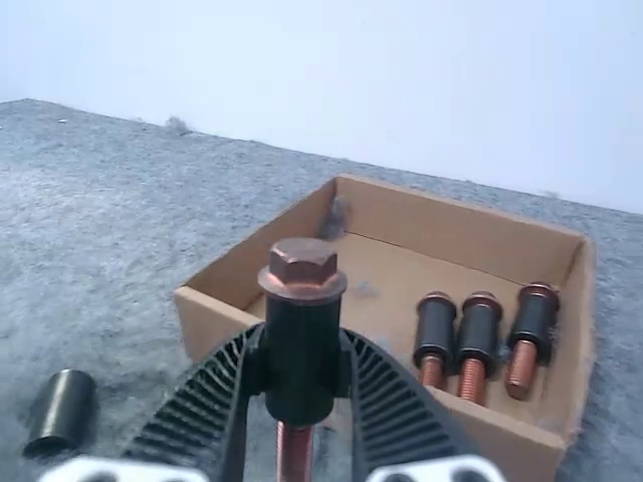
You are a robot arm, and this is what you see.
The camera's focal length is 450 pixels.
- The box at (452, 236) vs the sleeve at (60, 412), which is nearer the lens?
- That would be the sleeve.
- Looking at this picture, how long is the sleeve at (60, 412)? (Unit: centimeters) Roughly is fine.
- Approximately 3 cm.
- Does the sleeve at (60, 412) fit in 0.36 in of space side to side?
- No.
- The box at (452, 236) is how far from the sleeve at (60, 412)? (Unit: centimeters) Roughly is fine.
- 21 cm
